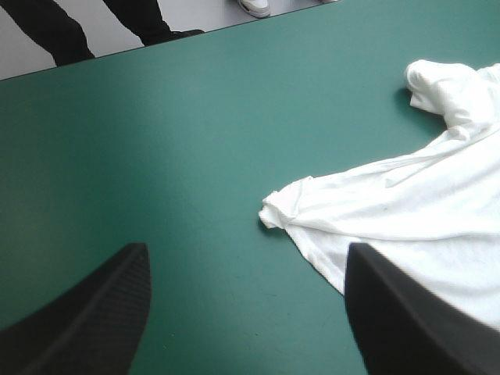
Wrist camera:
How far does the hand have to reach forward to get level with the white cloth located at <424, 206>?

About 0.324m.

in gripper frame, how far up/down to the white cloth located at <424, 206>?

Down: 0.140m.

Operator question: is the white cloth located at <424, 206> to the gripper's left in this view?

No

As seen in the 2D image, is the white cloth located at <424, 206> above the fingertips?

Yes.

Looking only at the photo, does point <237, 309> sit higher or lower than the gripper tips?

Lower.

